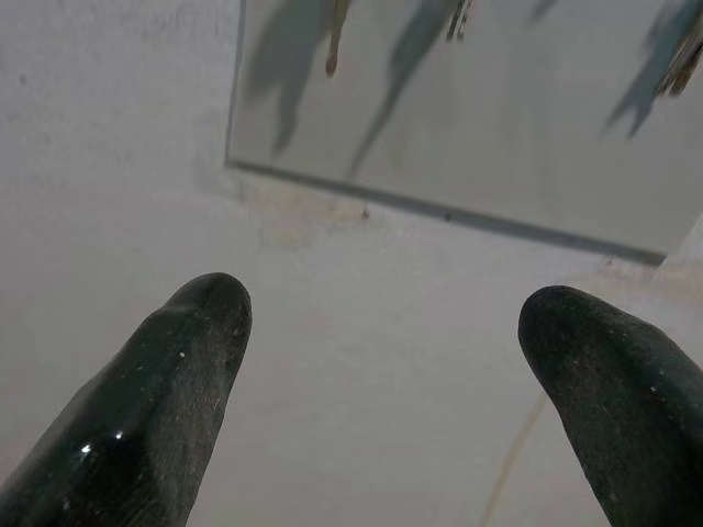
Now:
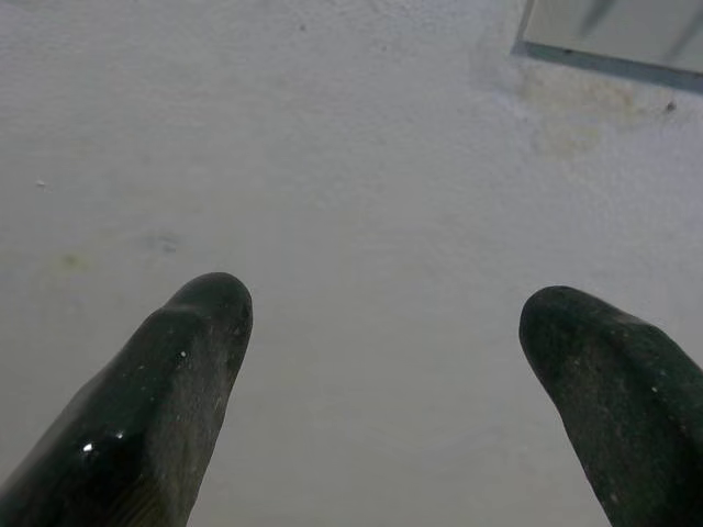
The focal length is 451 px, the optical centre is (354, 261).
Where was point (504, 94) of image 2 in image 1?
[227, 198]
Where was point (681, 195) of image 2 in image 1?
[399, 286]
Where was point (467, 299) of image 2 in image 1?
hidden
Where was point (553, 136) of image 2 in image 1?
[276, 233]
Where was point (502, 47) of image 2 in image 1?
[215, 162]
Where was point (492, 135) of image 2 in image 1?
[226, 230]
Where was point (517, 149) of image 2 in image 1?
[250, 242]
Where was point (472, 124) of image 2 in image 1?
[207, 220]
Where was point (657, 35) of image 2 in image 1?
[335, 159]
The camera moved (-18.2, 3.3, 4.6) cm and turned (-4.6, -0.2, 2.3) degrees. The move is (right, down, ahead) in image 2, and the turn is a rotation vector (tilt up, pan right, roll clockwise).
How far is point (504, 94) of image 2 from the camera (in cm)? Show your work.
Same point in image 1: (227, 198)
Lens distortion: small
Without the rotation = (227, 198) rotated by (4.6, 0.2, -2.3) degrees = (224, 166)
Shift in x = 224 - 504 = -280 px
Pixels from centre = 224 - 354 = -130 px
Depth = (focal length × move right - pixels from centre × move ahead) / shift = (451 × (-18.2) - (-130) × 4.6) / (-280) = (-8208.2 - (-598)) / (-280) = -7610.2 / (-280) = 27.2 cm
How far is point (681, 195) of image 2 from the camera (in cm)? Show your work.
Same point in image 1: (399, 286)
Lens distortion: small
Without the rotation = (399, 286) rotated by (4.6, 0.2, -2.3) degrees = (401, 248)
Shift in x = 401 - 681 = -280 px
Pixels from centre = 401 - 354 = 47 px
Depth = (focal length × move right - pixels from centre × move ahead) / shift = (451 × (-18.2) - 47 × 4.6) / (-280) = (-8208.2 - 216.2) / (-280) = -8424.4 / (-280) = 30.1 cm
